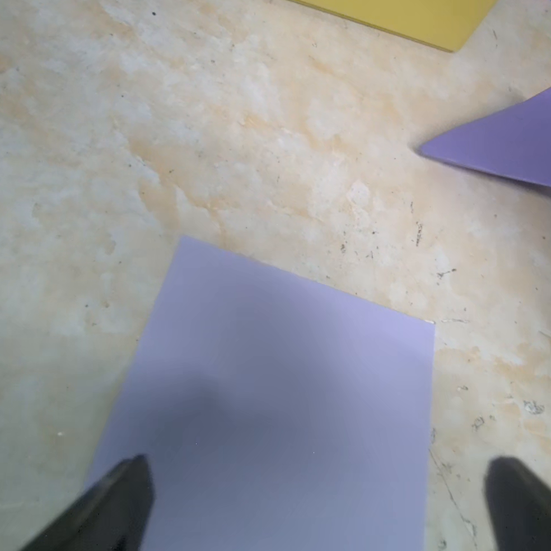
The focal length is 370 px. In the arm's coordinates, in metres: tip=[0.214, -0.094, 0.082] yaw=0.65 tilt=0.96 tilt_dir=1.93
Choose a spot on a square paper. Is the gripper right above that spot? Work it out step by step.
Square paper: pixel (271, 420)
Spot straight below the gripper: (257, 465)
Offset right in the image ≈ 0.006 m
Offset up in the image ≈ 0.017 m
Image right, in the arm's axes = (cos(yaw), sin(yaw)) = (cos(0.65), sin(0.65)) = (0.796, 0.605)
Image up, in the arm's axes = (-sin(yaw), cos(yaw)) = (-0.605, 0.796)
Move = offset right · image right + offset up · image up = 0.006 · (0.796, 0.605) + 0.017 · (-0.605, 0.796) = (-0.006, 0.017) m
New position = tip + move = (0.214, -0.094) + (-0.006, 0.017) = (0.208, -0.077) m
Distance to move = √((-0.006)² + 0.017²) = 0.018 m
Lined up (within 0.02 m)? 0.018 < 0.02, so yes
